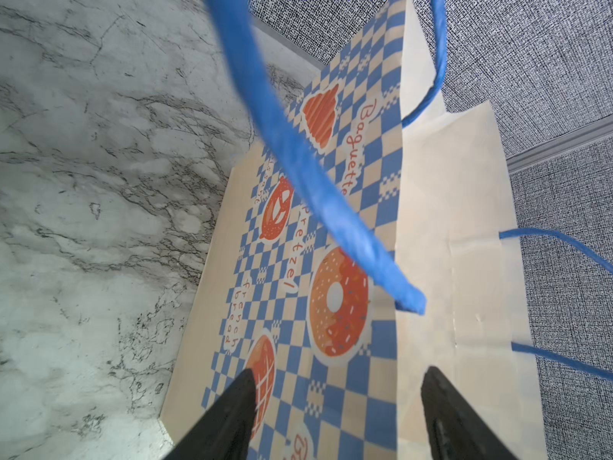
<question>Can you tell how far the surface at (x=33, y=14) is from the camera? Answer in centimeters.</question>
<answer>28.3</answer>
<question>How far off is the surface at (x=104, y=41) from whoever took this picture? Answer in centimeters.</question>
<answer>30.9</answer>
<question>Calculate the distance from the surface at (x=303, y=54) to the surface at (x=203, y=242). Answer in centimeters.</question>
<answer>36.3</answer>
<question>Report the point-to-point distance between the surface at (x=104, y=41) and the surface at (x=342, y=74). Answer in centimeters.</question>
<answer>29.5</answer>
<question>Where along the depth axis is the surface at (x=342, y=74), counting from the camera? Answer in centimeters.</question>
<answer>17.2</answer>
